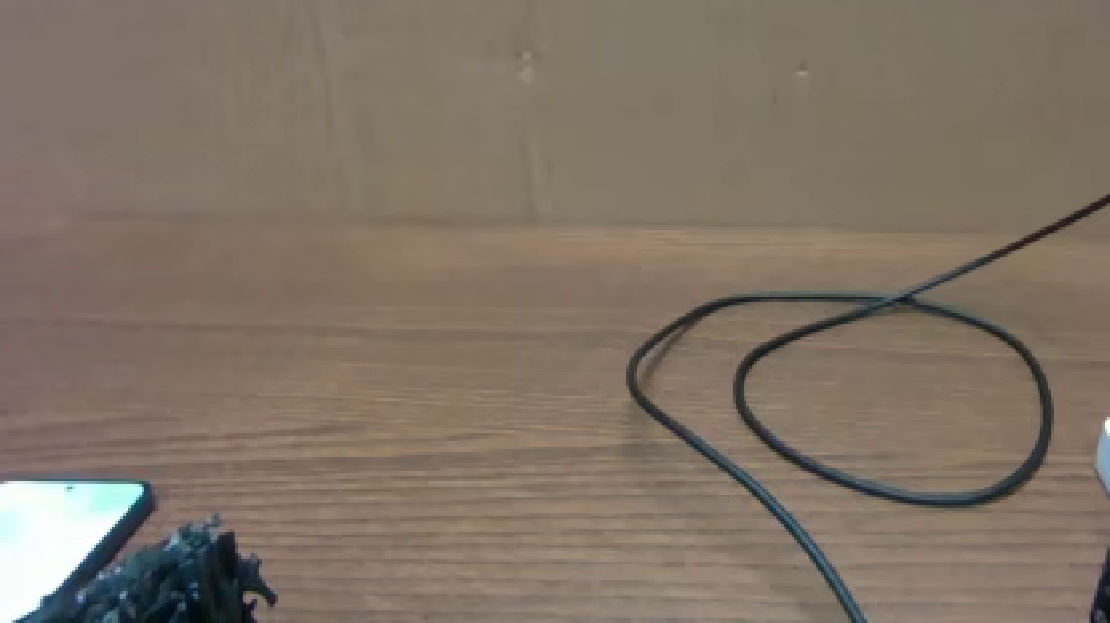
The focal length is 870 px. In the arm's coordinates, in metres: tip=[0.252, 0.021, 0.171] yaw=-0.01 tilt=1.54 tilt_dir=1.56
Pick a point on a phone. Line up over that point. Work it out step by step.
Phone: pixel (38, 533)
Where the gripper would land: below the image
Gap right in the image ≈ -0.266 m
Gap up in the image ≈ 0.192 m
Image right, in the arm's axes = (cos(yaw), sin(yaw)) = (cos(-0.01), sin(-0.01)) = (1.000, -0.010)
Image up, in the arm's axes = (-sin(yaw), cos(yaw)) = (0.010, 1.000)
Move = gap right * image right + gap up * image up = -0.266 * (1.000, -0.010) + 0.192 * (0.010, 1.000) = (-0.264, 0.195) m
New position = tip + move = (0.252, 0.021) + (-0.264, 0.195) = (-0.012, 0.216) m
Length of the move = sqrt((-0.264)^2 + 0.195^2) = 0.328 m
Lined up to begin with (within 0.02 m)? 0.328 >= 0.02, so no
